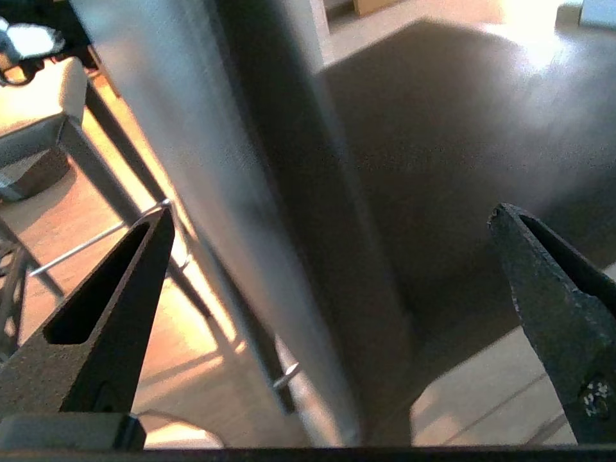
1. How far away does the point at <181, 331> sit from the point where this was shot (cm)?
Approximately 100.2 cm.
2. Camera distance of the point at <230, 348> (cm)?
About 92.9 cm.
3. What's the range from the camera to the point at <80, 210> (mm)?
It's roughly 1613 mm from the lens.
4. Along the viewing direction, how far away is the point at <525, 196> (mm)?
The camera is 274 mm from the point at <525, 196>.
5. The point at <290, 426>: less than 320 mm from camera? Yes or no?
No.
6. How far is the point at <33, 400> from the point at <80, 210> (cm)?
I get 177.6 cm.
